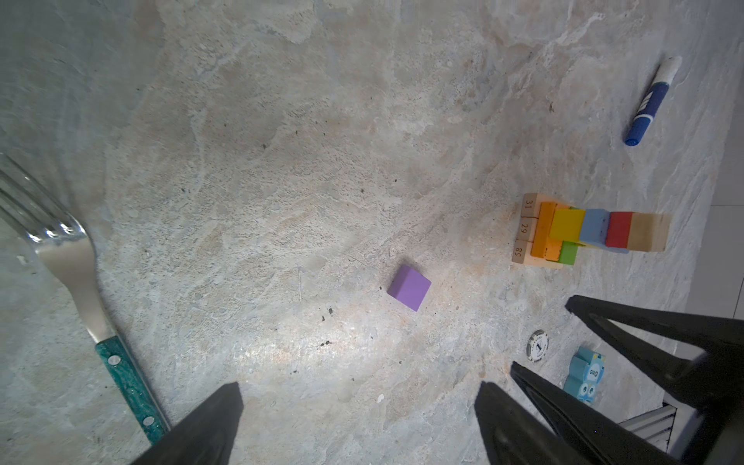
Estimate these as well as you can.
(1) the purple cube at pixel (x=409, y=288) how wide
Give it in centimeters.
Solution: About 3.2 cm.
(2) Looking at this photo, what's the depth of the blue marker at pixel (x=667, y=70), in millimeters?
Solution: About 356 mm.
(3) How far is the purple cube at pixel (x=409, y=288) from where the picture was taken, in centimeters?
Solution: About 23.4 cm.
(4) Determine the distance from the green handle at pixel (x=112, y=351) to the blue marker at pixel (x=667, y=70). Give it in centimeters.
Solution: About 66.7 cm.
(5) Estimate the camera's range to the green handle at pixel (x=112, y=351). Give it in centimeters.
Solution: About 15.8 cm.
